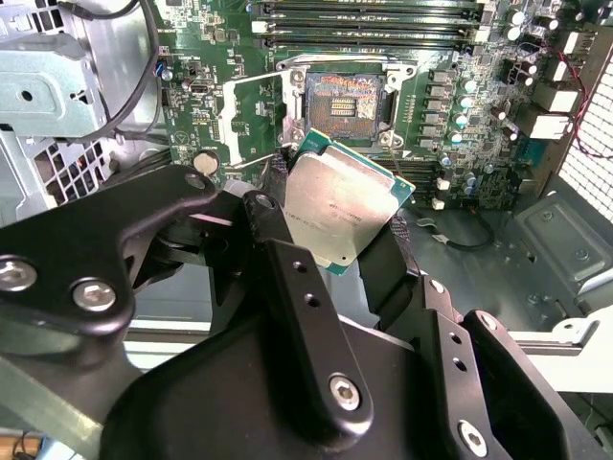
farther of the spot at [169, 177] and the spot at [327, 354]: The spot at [169, 177].
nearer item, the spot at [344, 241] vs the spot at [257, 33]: The spot at [344, 241].
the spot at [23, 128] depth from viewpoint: 22.7 cm.
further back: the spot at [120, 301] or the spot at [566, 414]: The spot at [566, 414].
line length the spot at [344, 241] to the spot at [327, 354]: 8.8 cm.
